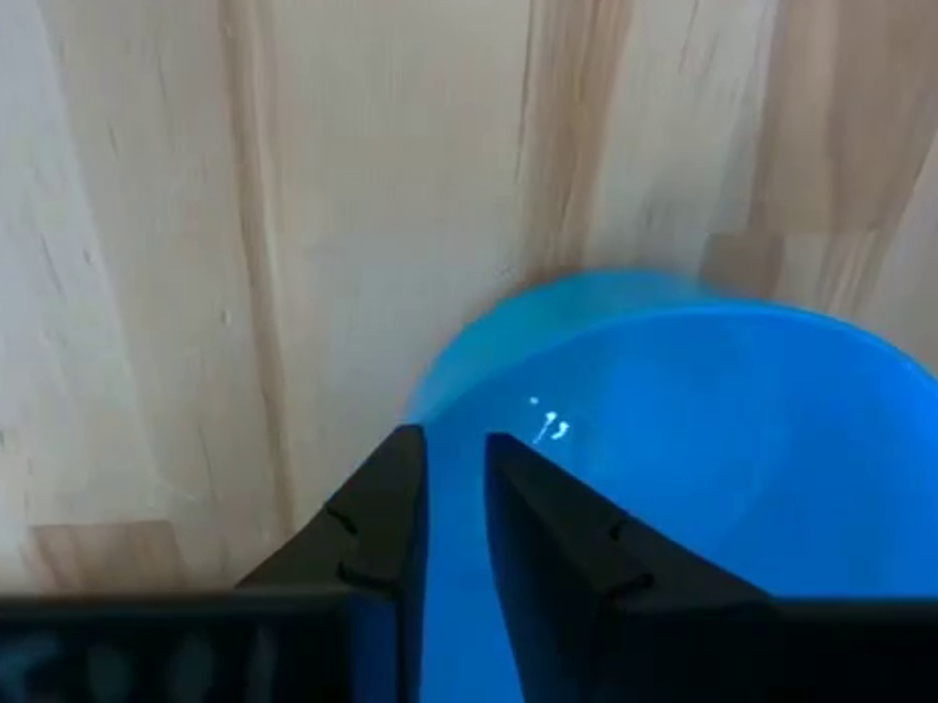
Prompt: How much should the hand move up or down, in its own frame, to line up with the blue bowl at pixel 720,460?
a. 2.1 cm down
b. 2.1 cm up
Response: a

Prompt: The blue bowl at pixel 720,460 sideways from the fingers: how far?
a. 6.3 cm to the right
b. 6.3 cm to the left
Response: a

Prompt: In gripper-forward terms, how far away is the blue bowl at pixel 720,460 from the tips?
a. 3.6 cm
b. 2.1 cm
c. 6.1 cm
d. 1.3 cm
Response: a

